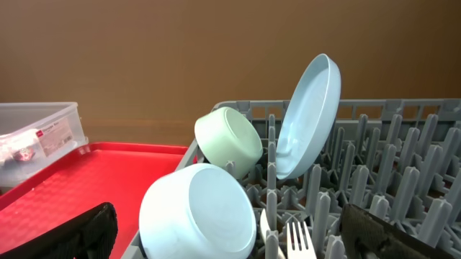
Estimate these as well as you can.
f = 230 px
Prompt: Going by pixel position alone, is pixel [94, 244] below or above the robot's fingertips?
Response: Below.

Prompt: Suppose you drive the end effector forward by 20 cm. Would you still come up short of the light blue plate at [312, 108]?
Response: Yep.

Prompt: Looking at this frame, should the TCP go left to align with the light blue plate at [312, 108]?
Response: Nope.

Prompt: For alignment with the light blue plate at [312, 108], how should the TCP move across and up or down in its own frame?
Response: Right: 13.2 cm / down: 5.2 cm.

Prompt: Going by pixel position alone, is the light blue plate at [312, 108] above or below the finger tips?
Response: Above.

